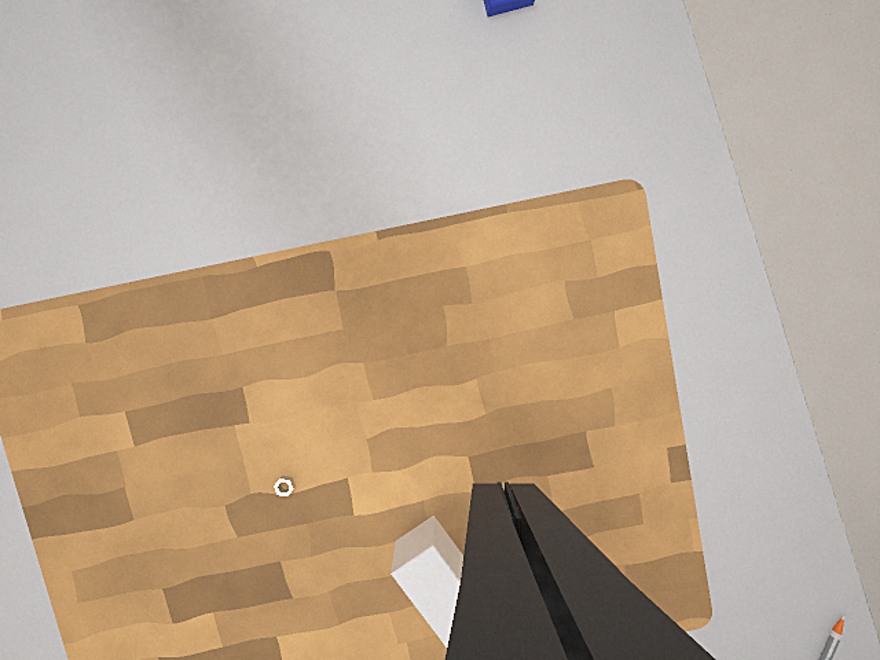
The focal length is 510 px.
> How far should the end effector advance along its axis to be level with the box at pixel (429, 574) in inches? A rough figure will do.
roughly 8 inches
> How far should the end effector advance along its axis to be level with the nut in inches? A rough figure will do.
roughly 9 inches
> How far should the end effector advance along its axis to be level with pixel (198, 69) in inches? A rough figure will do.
roughly 9 inches
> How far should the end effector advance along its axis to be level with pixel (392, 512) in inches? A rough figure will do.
roughly 9 inches
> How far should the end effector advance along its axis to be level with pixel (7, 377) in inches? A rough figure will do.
roughly 9 inches
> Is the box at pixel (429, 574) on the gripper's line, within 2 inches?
no
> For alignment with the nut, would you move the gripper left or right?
left
